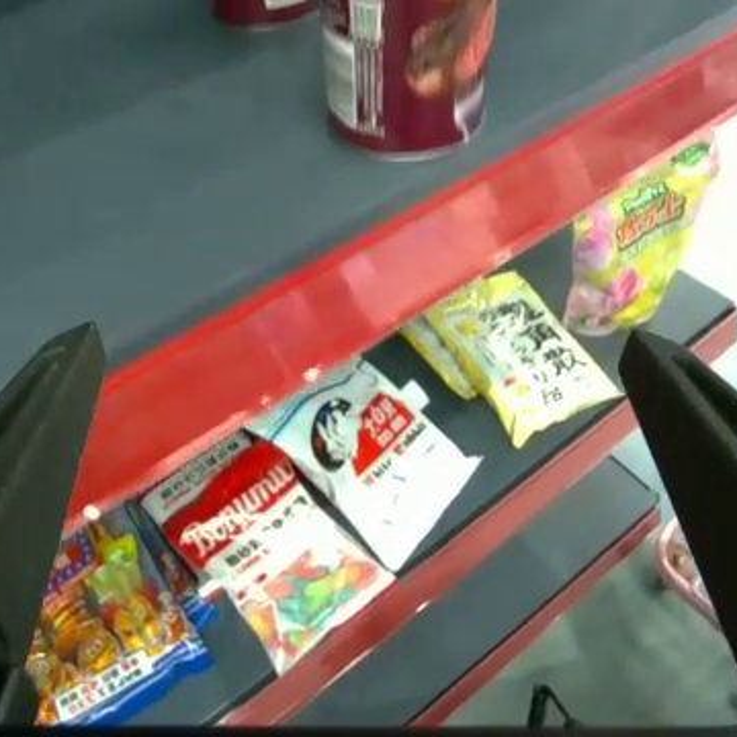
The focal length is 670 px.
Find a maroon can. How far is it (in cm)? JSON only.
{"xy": [406, 44], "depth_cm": 23.0}
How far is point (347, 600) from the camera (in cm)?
57.7
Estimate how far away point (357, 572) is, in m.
0.588
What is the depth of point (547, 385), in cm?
67.8
